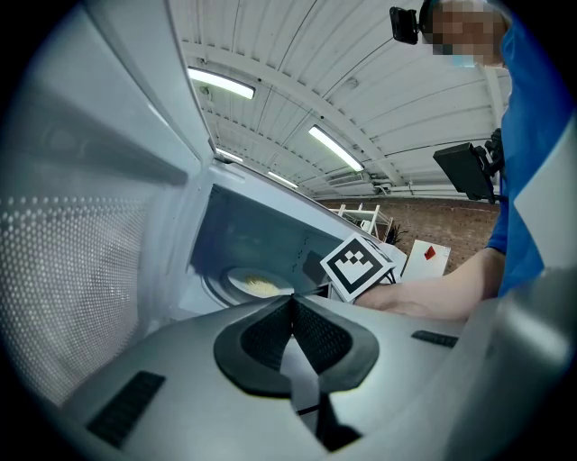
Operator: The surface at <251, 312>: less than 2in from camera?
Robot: no
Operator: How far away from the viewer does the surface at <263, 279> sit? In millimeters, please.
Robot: The camera is 310mm from the surface at <263, 279>.
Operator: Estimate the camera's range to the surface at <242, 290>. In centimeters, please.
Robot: Somewhere near 24.1cm.
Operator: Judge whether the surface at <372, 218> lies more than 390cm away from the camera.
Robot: no
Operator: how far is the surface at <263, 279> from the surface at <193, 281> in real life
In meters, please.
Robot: 0.153m
